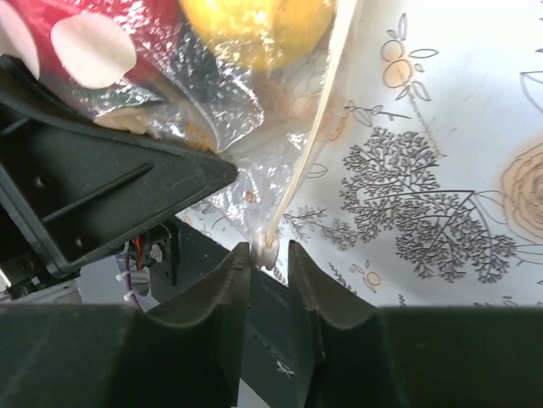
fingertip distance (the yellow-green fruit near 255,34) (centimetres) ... 8.7
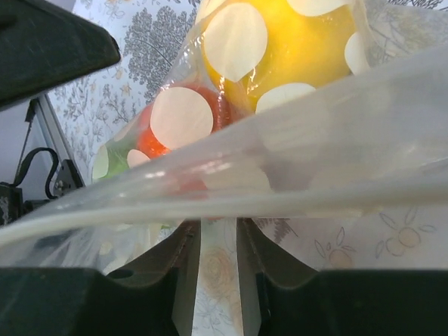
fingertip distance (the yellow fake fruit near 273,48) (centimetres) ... 8.1
